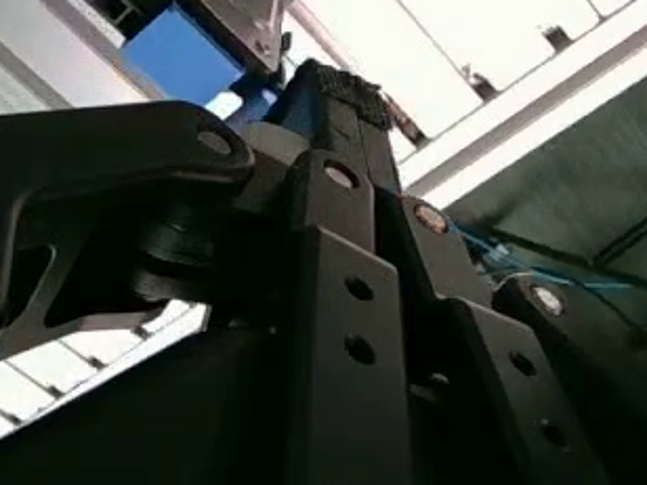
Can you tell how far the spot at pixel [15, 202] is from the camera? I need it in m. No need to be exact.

about 0.08 m

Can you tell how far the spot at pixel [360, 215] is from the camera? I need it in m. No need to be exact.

about 0.11 m

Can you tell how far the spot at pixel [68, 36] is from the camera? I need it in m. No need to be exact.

about 0.38 m

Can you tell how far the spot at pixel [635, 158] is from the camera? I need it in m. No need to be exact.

about 1.38 m

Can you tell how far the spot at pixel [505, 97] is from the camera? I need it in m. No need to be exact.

about 0.39 m

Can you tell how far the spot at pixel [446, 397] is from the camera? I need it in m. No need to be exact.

about 0.10 m

